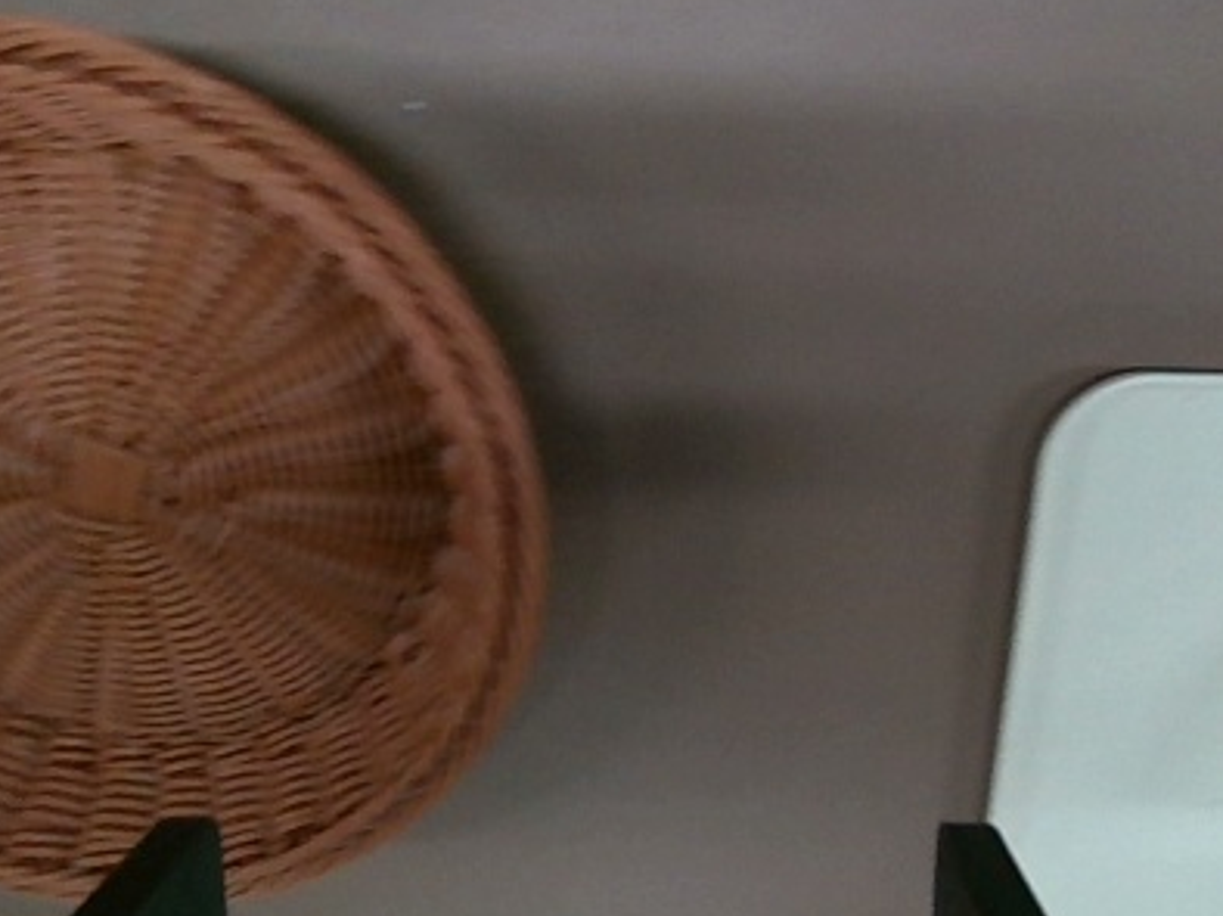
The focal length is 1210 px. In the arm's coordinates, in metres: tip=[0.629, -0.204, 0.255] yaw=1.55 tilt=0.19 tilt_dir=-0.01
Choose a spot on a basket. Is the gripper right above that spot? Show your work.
Basket: pixel (82, 467)
Going straight down, the gripper lands at: (635, 347)
Error right in the picture ≈ -0.184 m
Error up in the picture ≈ -0.035 m
Picture right, in the arm's axes = (cos(yaw), sin(yaw)) = (cos(1.55), sin(1.55)) = (0.021, 1.000)
Picture up, in the arm's axes = (-sin(yaw), cos(yaw)) = (-1.000, 0.021)
Move = error right × picture right + error up × picture up = -0.184 × (0.021, 1.000) + (-0.035) × (-1.000, 0.021) = (0.031, -0.185) m
Target = tip + move = (0.629, -0.204) + (0.031, -0.185) = (0.660, -0.389) m
Distance to move = √(0.031² + (-0.185)²) = 0.188 m
Lined up (within 0.02 m)? 0.188 ≥ 0.02, so no
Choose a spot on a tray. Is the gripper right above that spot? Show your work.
Tray: pixel (1168, 715)
Going straight down, the gripper lands at: (635, 347)
Error right in the picture ≈ 0.199 m
Error up in the picture ≈ -0.147 m
Picture right, in the arm's axes = (cos(yaw), sin(yaw)) = (cos(1.55), sin(1.55)) = (0.021, 1.000)
Picture up, in the arm's axes = (-sin(yaw), cos(yaw)) = (-1.000, 0.021)
Move = error right × picture right + error up × picture up = 0.199 × (0.021, 1.000) + (-0.147) × (-1.000, 0.021) = (0.151, 0.196) m
Target = tip + move = (0.629, -0.204) + (0.151, 0.196) = (0.780, -0.008) m
Distance to move = √(0.151² + 0.196²) = 0.247 m
Lined up (within 0.02 m)? 0.247 ≥ 0.02, so no
